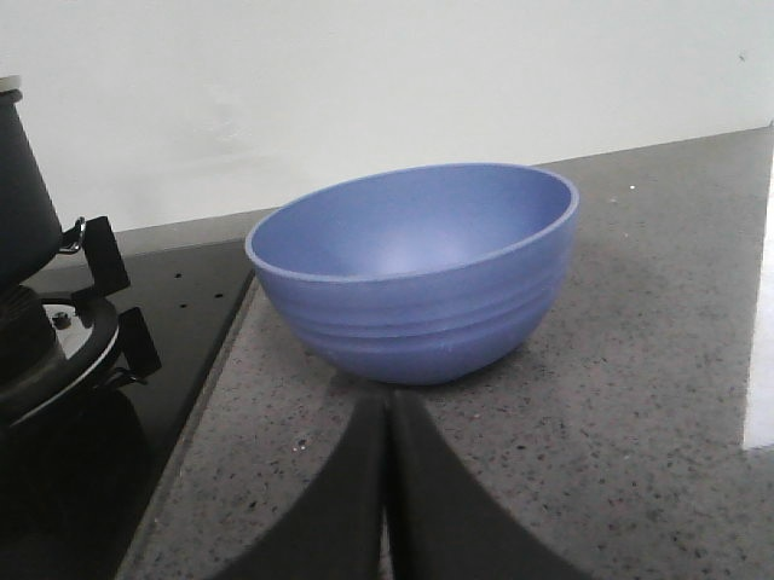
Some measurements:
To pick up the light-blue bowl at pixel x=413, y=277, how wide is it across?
122 millimetres
